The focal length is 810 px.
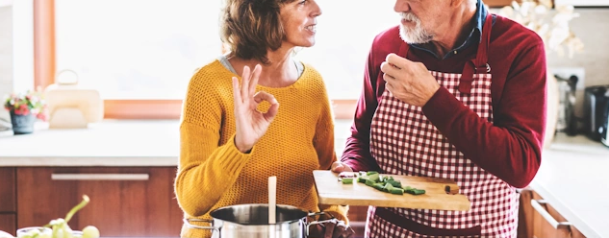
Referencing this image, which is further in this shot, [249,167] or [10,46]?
[10,46]

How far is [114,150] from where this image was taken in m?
2.87

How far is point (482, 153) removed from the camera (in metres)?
1.75

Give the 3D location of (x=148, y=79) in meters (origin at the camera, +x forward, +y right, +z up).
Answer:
(3.57, -0.69, 0.18)

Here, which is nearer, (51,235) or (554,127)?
(51,235)

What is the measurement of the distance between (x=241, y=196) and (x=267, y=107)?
24cm

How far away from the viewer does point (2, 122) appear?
335cm

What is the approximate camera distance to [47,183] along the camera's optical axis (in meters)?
2.81

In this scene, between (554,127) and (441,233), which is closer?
(441,233)

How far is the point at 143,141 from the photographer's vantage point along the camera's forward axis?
9.99 ft

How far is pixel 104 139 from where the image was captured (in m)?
3.10

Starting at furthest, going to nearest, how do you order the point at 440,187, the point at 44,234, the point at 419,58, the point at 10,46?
1. the point at 10,46
2. the point at 419,58
3. the point at 440,187
4. the point at 44,234

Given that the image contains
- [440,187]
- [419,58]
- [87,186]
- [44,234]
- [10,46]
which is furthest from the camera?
[10,46]

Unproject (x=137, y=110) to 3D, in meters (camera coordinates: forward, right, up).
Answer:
(3.56, -0.74, 0.04)

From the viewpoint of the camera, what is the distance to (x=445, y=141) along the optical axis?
1.92 m

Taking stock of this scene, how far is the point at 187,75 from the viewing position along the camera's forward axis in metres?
3.56

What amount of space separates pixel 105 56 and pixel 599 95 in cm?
208

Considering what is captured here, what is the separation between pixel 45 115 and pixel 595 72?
7.66 ft

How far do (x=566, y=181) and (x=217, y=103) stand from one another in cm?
123

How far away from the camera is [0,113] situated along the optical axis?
338 centimetres

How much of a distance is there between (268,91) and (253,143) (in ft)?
0.96

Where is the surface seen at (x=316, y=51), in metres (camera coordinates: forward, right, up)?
(3.55, 0.05, 0.30)

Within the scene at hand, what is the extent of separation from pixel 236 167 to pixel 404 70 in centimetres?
43
